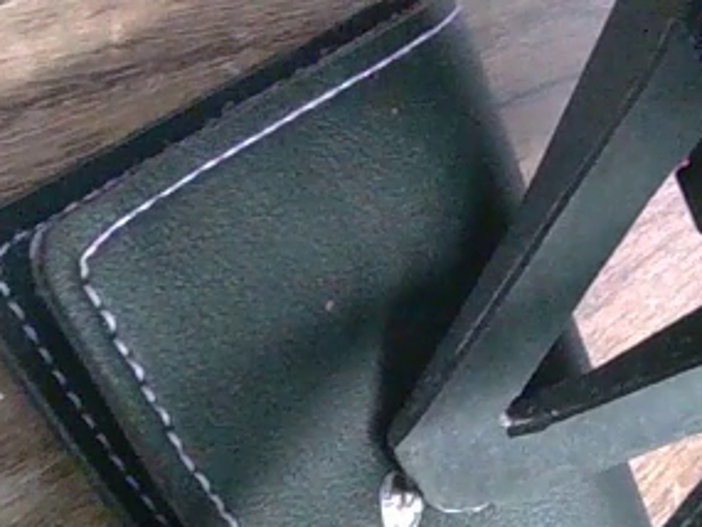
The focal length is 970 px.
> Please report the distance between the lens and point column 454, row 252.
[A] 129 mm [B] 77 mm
[A] 129 mm
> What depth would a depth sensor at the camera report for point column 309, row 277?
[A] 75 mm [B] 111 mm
[B] 111 mm
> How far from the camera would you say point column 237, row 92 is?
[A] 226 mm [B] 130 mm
[B] 130 mm
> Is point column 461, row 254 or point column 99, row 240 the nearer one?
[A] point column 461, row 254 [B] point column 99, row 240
[B] point column 99, row 240
